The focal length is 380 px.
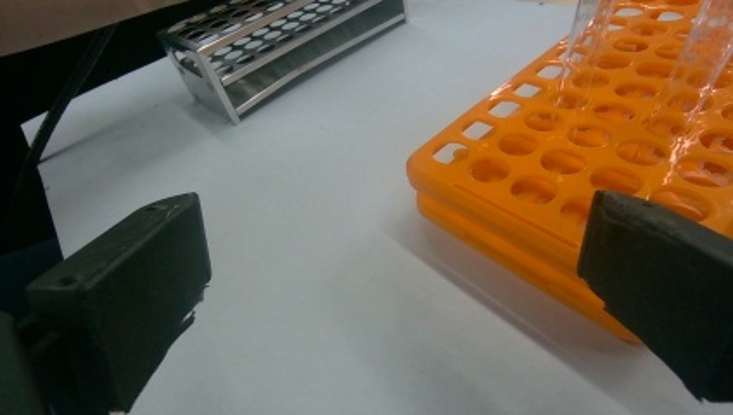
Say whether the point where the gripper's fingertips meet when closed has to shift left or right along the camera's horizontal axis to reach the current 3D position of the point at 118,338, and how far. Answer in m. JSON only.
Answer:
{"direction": "left", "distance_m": 0.049}

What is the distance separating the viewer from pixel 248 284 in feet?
0.713

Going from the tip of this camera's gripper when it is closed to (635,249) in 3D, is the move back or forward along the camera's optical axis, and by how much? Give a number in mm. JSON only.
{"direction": "back", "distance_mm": 42}

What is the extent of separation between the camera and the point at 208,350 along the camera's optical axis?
192 millimetres

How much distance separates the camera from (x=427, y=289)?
191 mm

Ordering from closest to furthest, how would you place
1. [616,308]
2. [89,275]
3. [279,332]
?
1. [89,275]
2. [616,308]
3. [279,332]

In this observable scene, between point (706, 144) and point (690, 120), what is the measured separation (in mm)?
14

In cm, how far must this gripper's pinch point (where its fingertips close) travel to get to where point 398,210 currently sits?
12.2

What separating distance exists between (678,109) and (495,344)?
0.436 ft

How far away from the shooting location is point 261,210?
10.26 inches

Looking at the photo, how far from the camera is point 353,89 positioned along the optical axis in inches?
13.97

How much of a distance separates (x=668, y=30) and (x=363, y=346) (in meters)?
0.253

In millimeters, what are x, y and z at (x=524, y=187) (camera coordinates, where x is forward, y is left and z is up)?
(164, -69, 9)

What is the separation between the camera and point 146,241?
0.222ft

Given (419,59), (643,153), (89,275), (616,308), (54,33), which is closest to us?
(89,275)

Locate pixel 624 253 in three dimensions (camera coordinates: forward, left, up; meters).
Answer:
(0.073, -0.051, -0.009)

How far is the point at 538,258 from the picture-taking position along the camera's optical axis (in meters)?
0.148

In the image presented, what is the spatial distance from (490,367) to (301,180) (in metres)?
0.176

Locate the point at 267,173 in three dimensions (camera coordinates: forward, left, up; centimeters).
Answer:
(29.0, 7.6, 2.6)

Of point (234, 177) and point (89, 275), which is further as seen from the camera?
point (234, 177)

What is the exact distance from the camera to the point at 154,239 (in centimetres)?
7.0

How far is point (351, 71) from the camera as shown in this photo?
1.254ft

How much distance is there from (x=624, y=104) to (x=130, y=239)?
0.698ft

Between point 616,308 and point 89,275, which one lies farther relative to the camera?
point 616,308

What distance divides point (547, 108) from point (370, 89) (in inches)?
7.39

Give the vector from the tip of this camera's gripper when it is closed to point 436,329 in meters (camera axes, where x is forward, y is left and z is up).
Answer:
(0.062, -0.024, -0.050)

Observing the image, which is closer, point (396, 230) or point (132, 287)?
point (132, 287)
